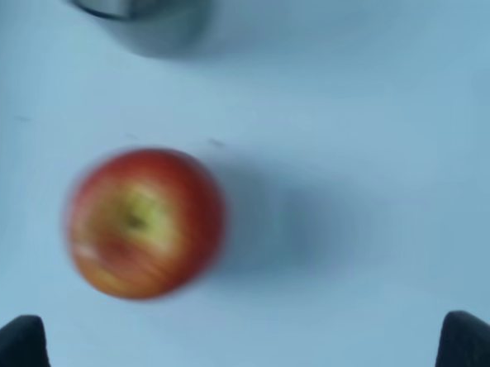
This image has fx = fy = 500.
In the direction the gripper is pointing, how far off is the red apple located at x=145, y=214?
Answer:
10.0 cm.
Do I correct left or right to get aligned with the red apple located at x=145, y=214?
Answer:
Left.
